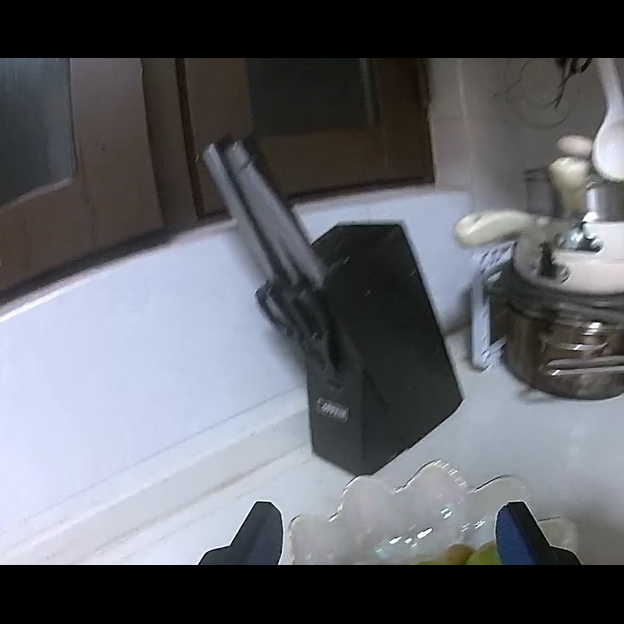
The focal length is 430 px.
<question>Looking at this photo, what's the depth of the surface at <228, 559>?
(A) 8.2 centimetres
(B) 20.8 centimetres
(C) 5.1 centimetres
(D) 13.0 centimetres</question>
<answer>A</answer>
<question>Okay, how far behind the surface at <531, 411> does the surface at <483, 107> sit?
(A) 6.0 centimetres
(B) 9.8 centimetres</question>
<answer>B</answer>
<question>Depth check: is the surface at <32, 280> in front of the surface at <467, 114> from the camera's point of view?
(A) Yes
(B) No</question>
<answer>A</answer>
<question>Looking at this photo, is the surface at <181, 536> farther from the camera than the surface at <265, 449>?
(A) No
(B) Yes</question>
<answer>A</answer>
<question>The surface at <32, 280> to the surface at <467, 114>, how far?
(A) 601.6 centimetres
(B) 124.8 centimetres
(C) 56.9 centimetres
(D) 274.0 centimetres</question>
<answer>C</answer>
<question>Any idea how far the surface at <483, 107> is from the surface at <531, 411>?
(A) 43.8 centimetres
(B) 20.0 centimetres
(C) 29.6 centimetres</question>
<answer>A</answer>
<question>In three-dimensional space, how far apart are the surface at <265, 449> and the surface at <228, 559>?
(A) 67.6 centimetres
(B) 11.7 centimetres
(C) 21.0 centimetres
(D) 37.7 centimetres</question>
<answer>D</answer>
